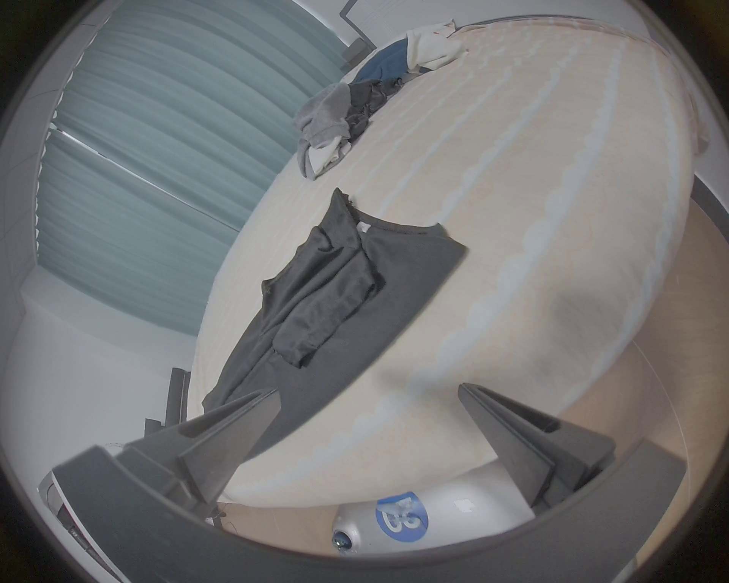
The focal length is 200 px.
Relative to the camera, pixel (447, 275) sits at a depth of 0.12 meters.
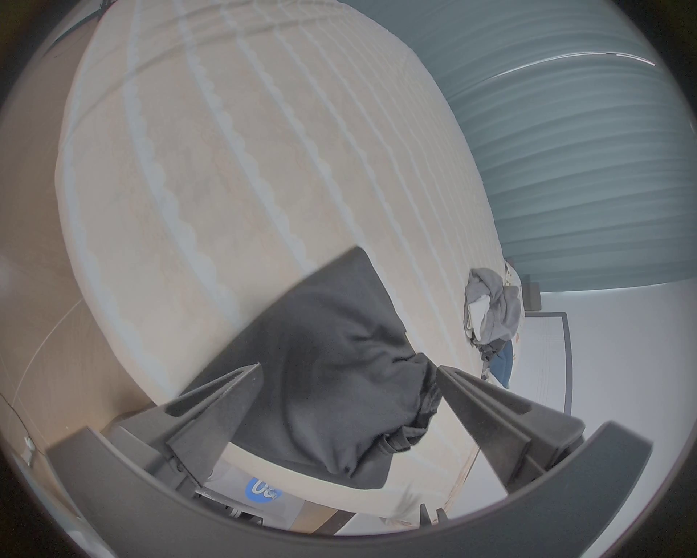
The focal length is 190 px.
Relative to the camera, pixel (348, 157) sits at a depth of 0.22 meters.
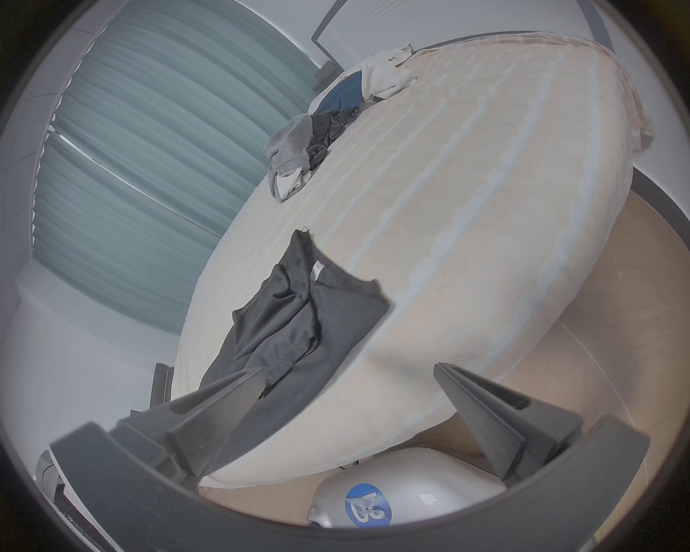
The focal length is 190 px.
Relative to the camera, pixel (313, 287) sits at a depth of 0.21 meters.
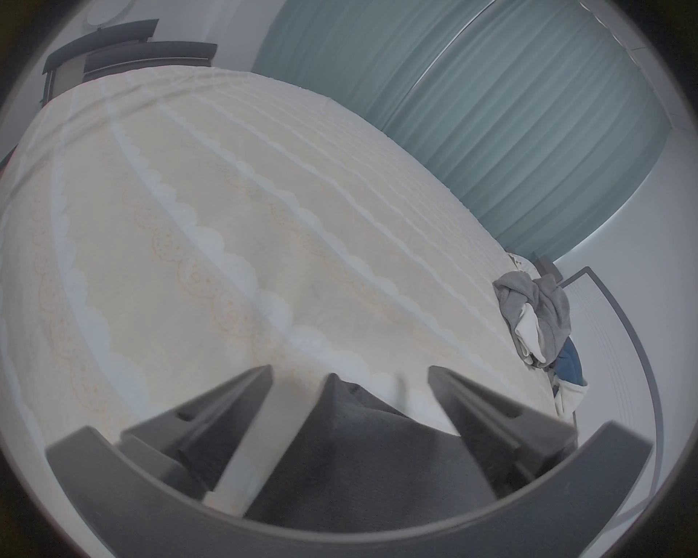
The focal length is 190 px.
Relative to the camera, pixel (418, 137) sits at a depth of 1.11 meters.
